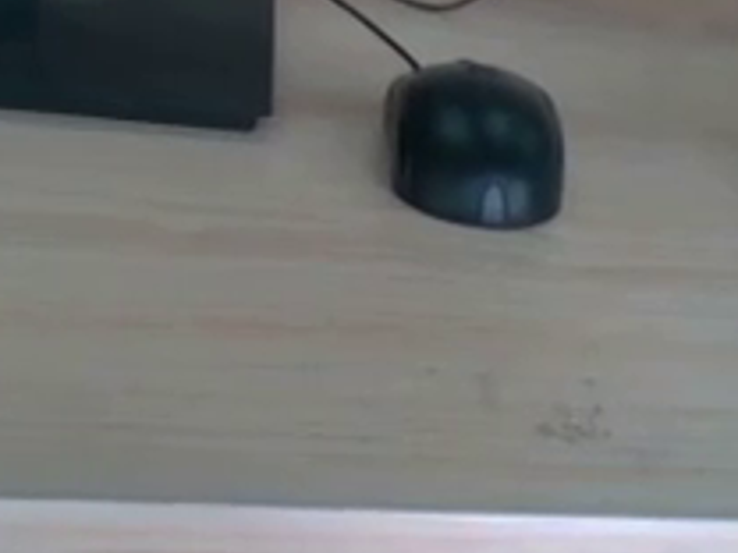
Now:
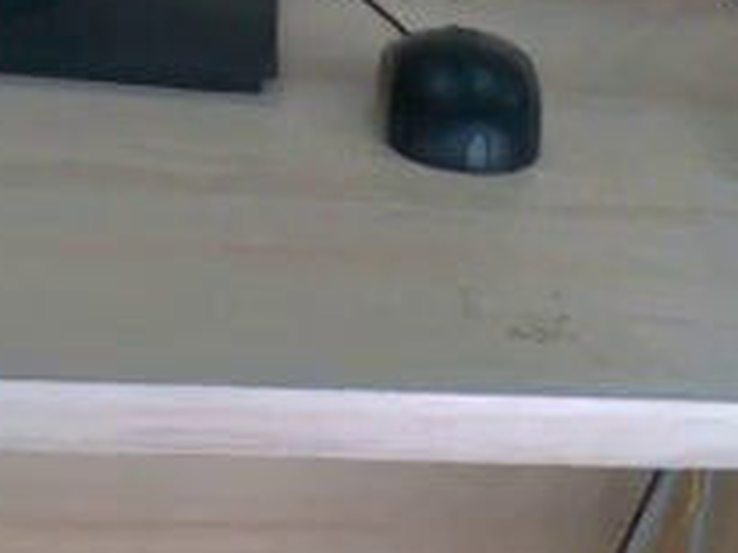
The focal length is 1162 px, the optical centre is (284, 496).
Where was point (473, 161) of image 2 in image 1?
[489, 214]
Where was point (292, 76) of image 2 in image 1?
[288, 110]
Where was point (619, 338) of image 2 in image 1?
[662, 437]
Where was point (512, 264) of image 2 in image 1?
[538, 341]
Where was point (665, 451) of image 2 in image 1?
out of view
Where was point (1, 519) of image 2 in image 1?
out of view
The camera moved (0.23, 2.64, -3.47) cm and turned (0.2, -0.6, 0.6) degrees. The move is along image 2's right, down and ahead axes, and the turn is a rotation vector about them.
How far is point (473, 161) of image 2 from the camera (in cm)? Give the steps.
Match in image 1: (489, 214)
Lens distortion: small
Without the rotation = (489, 214) rotated by (-0.2, 0.6, -0.6) degrees = (498, 216)
Parallax in y = 216 - 161 = 55 px
Pixels from centre = 216 - 496 = -280 px
Depth = (focal length * move down - pixels from centre * move ahead) / parallax = (1162 * 2.64 - (-280) * (-3.47)) / 55 = (3067.68 - 971.6) / 55 = 2096.08 / 55 = 38.1 cm
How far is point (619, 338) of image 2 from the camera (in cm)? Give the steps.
Match in image 1: (662, 437)
Lens distortion: small
Without the rotation = (662, 437) rotated by (-0.2, 0.6, -0.6) degrees = (675, 437)
Parallax in y = 437 - 338 = 99 px
Pixels from centre = 437 - 496 = -59 px
Depth = (focal length * move down - pixels from centre * move ahead) / parallax = (1162 * 2.64 - (-59) * (-3.47)) / 99 = (3067.68 - 204.73) / 99 = 2862.95 / 99 = 28.9 cm
